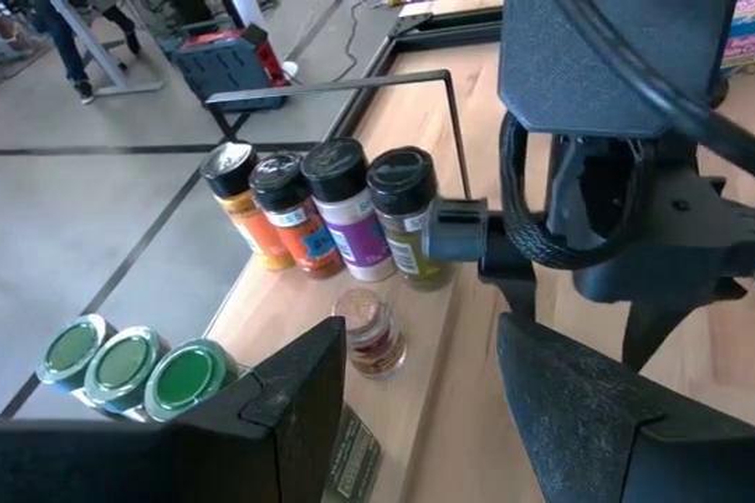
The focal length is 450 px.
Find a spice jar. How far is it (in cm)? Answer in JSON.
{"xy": [334, 165], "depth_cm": 29.4}
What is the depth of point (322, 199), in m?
0.304
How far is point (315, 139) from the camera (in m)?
2.127
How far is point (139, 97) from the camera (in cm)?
309.6
